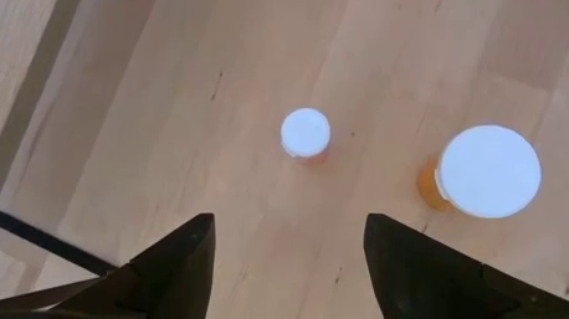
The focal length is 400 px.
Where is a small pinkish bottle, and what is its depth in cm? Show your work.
Pixel: (304, 125)
Endpoints: (281, 136), (329, 136)
Size in pixels = 329 − 281 = 48 px
Actual size ≈ 2.6 cm
Depth = focal length × actual size ÷ size in pixels = 400 × 2.6 ÷ 48 = 21.7 cm
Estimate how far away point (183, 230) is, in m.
0.095
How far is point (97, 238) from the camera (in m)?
0.295
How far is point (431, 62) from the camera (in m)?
0.275
